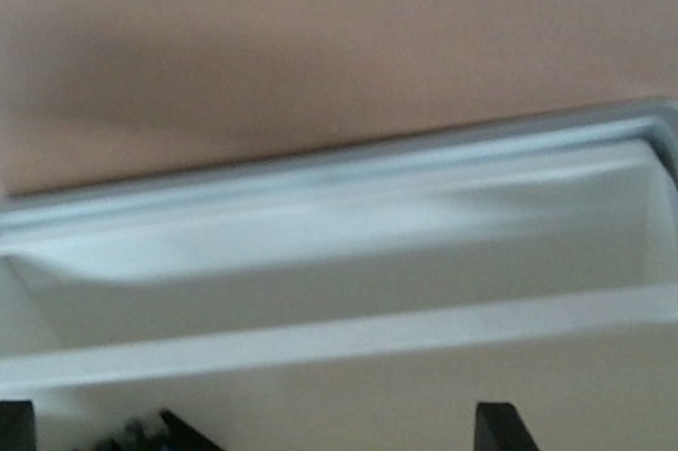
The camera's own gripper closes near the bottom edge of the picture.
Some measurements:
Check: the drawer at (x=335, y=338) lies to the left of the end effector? No.
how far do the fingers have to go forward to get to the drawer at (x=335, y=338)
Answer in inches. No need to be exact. 2 in.
